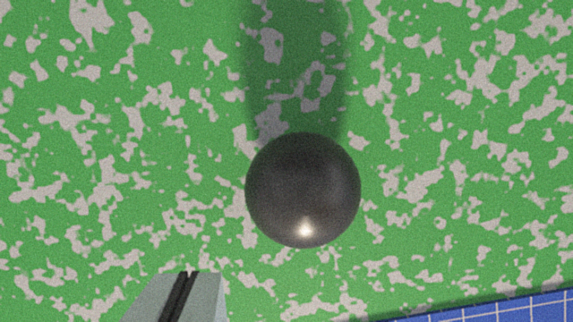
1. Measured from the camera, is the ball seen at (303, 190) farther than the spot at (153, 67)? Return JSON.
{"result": false}
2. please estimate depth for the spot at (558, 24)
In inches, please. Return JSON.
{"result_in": 7.2}
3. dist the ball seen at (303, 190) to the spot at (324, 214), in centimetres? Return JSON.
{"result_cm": 1.4}
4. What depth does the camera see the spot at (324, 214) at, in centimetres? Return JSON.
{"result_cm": 14.9}
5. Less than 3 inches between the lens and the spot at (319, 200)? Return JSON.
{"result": false}
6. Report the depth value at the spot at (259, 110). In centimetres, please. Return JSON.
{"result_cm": 19.3}
